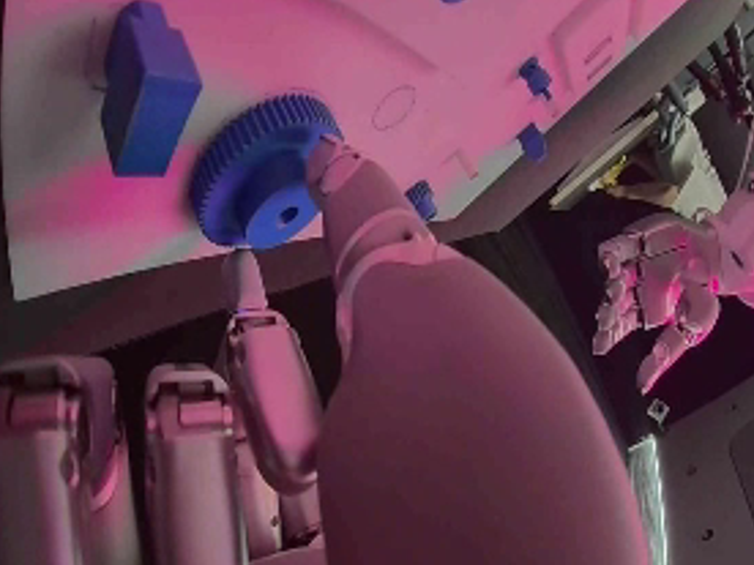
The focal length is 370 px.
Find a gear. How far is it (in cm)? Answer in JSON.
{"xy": [263, 173], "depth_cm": 11.8}
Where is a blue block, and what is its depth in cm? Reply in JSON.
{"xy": [146, 85], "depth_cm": 5.6}
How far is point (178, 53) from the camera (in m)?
0.062
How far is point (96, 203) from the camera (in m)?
0.102
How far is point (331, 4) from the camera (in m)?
0.090
